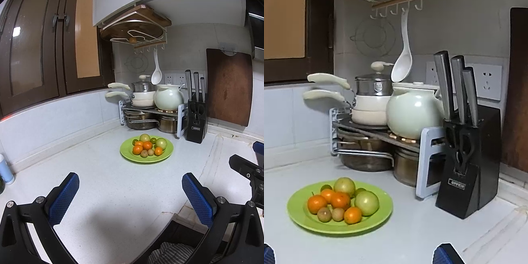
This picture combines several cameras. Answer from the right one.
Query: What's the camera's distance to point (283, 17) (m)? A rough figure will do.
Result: About 0.71m.
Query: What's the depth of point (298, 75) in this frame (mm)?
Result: About 779mm.
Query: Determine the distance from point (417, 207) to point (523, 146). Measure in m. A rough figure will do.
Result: About 0.29m.
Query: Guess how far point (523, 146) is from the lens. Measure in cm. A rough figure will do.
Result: About 53cm.
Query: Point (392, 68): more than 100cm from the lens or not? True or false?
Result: False.
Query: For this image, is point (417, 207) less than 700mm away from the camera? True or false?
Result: True.
